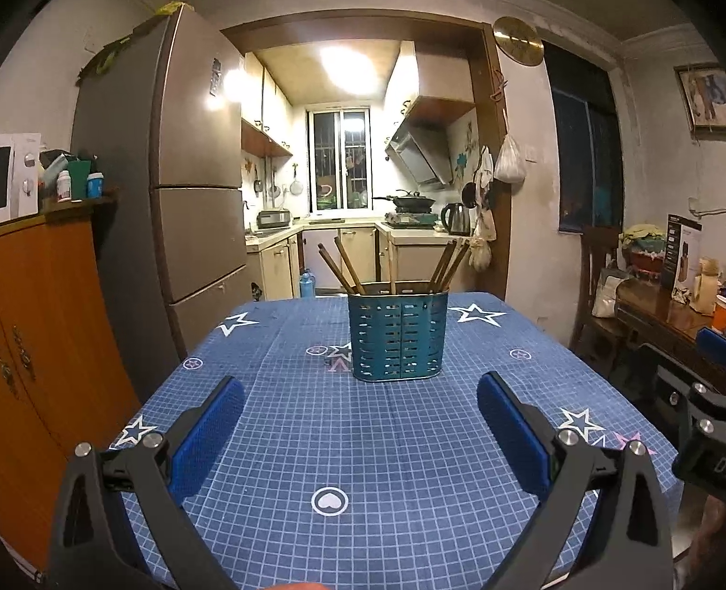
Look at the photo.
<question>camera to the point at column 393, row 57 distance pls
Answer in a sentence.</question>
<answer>The depth of the point at column 393, row 57 is 185.8 centimeters.</answer>
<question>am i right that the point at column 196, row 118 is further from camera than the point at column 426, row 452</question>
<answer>Yes.</answer>
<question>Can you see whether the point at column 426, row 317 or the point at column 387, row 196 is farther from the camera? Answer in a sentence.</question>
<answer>Given the point at column 426, row 317 and the point at column 387, row 196, the farther one from the lens is the point at column 387, row 196.</answer>
